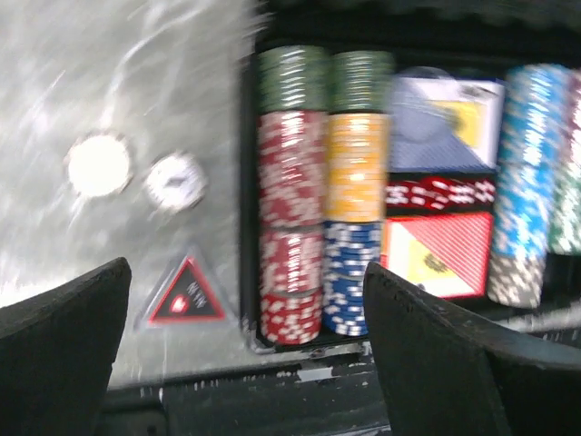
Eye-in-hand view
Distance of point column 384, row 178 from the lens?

25.9 cm.

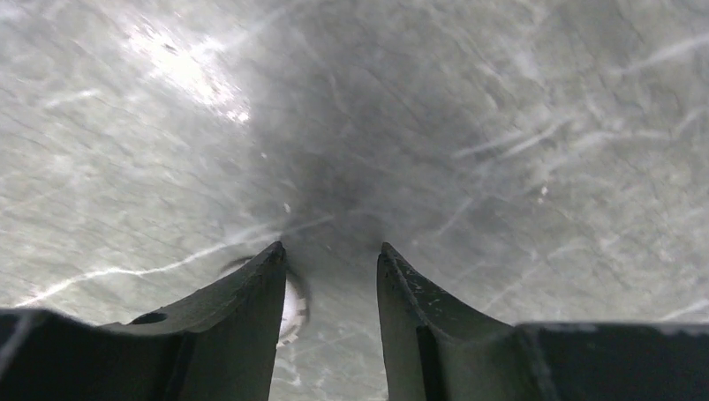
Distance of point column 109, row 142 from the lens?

12.6 cm.

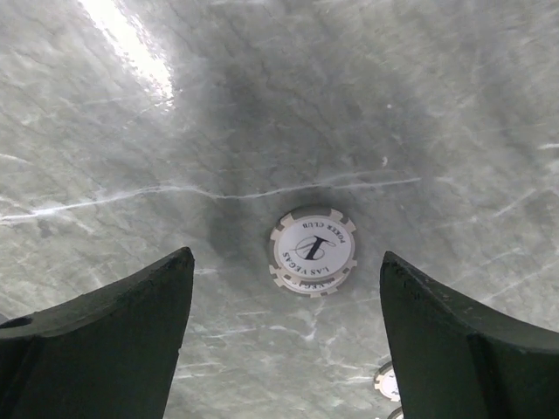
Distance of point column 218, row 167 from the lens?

14.9 cm.

